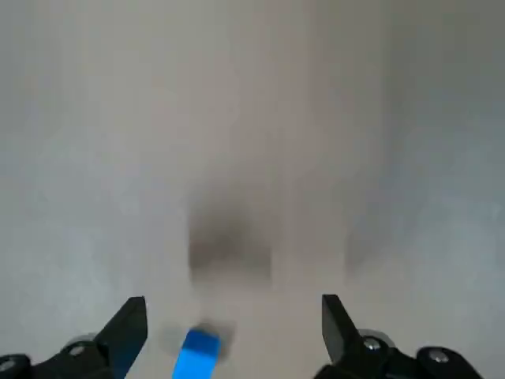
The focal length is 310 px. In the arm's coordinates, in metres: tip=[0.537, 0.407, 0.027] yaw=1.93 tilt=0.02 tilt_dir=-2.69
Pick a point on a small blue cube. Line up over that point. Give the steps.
Small blue cube: at (199, 354)
Where the gripper would land: (239, 281)
Offset right in the image ~ -0.020 m
Offset up in the image ~ -0.032 m
Image right, in the arm's axes = (cos(yaw), sin(yaw)) = (cos(1.93), sin(1.93)) = (-0.352, 0.936)
Image up, in the arm's axes = (-sin(yaw), cos(yaw)) = (-0.936, -0.352)
Move = offset right * image right + offset up * image up = -0.020 * (-0.352, 0.936) + (-0.032) * (-0.936, -0.352) = (0.037, -0.007) m
Goal = tip + move = (0.537, 0.407) + (0.037, -0.007) = (0.574, 0.400) m
Length of the move = sqrt(0.037**2 + (-0.007)**2) = 0.038 m
Lined up before the move (within 0.02 m)? 0.038 >= 0.02, so no
